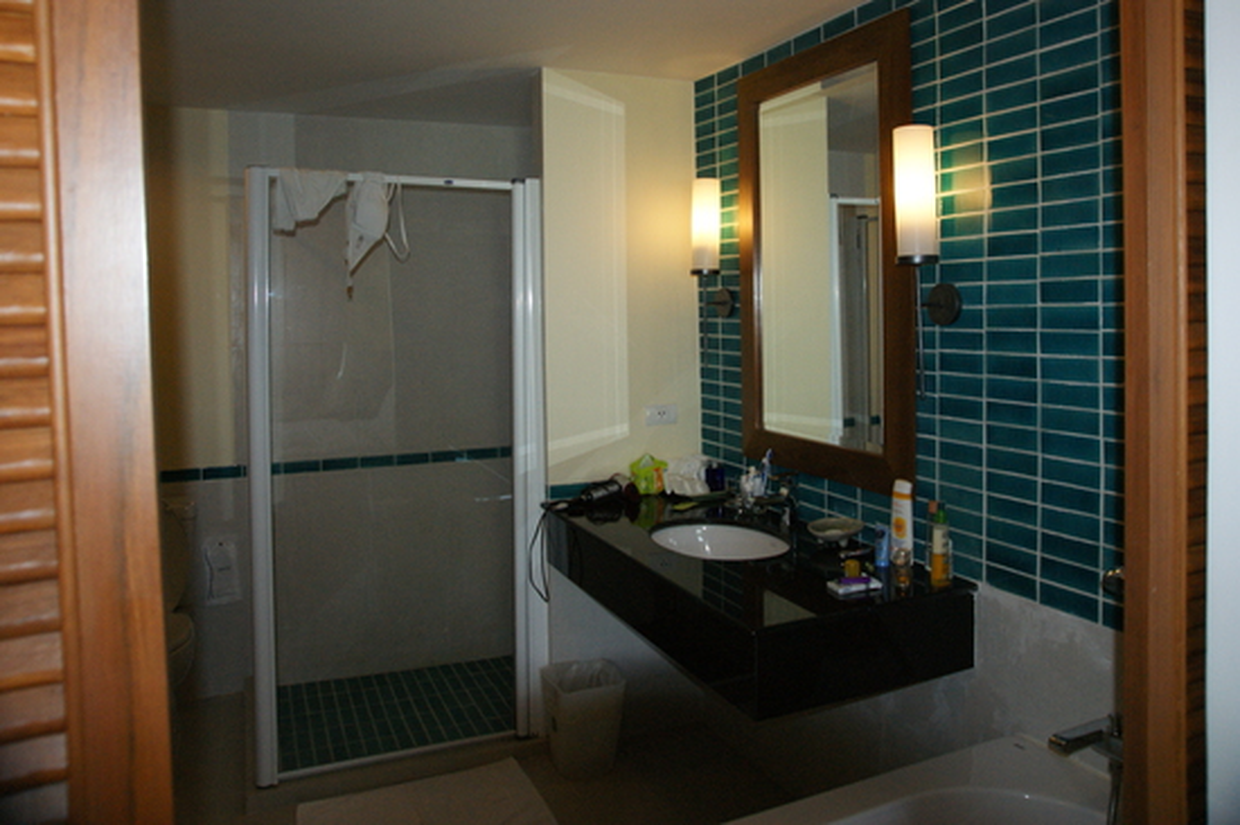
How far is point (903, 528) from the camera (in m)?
2.344
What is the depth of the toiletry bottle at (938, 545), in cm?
214.5
